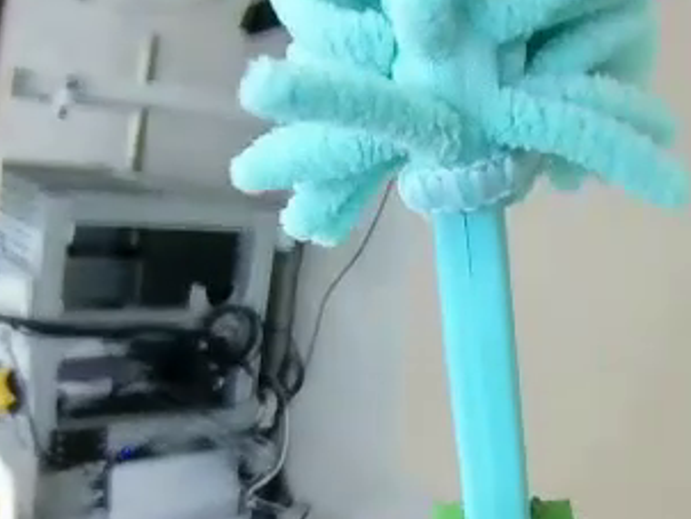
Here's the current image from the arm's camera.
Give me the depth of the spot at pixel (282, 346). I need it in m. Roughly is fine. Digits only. 2.24
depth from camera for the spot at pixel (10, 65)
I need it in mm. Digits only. 1638
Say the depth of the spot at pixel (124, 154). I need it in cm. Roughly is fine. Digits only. 295
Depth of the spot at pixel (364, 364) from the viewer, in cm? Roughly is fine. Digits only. 202
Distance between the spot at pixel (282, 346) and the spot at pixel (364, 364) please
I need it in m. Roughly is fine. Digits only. 0.31
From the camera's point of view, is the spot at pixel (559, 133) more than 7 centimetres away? Yes
